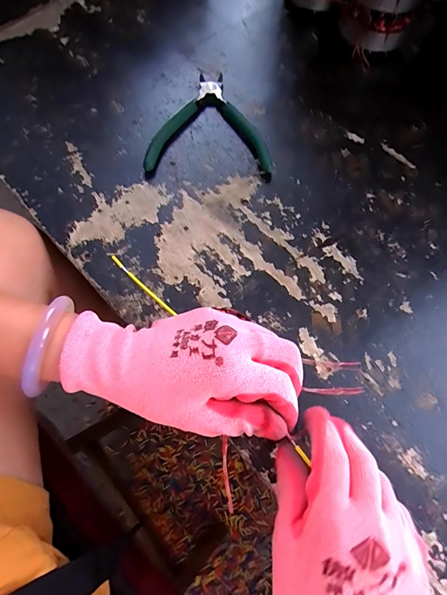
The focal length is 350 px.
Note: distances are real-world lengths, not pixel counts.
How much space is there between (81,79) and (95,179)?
0.462 ft

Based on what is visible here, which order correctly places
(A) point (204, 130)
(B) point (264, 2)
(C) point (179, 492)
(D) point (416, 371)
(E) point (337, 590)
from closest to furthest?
(E) point (337, 590), (D) point (416, 371), (A) point (204, 130), (B) point (264, 2), (C) point (179, 492)

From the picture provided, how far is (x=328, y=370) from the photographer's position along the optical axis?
299 mm

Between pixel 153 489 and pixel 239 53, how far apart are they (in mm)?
811

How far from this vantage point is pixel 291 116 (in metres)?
0.404

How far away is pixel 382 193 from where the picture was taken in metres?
0.365

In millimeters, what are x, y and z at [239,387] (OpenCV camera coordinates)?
(9, 53, 206)

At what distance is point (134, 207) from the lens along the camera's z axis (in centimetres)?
35.3

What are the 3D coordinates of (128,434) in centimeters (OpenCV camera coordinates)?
(-21.8, 31.5, 80.8)

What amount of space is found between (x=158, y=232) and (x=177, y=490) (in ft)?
2.109

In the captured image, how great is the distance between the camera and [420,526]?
0.259 meters

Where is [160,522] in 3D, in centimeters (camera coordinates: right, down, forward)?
(-13.3, 47.7, 74.4)

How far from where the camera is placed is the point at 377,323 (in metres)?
0.315

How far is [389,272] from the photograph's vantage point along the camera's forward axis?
33.3 cm

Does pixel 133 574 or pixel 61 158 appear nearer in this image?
pixel 61 158

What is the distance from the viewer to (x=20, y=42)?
1.444ft

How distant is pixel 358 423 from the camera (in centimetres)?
28.4

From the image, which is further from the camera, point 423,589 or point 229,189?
point 229,189

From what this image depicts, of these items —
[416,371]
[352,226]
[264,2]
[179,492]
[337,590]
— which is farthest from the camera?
[179,492]

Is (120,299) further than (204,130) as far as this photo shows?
No

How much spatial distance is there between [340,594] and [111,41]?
0.569 m

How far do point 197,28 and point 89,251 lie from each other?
0.330m

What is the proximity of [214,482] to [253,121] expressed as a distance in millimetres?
711
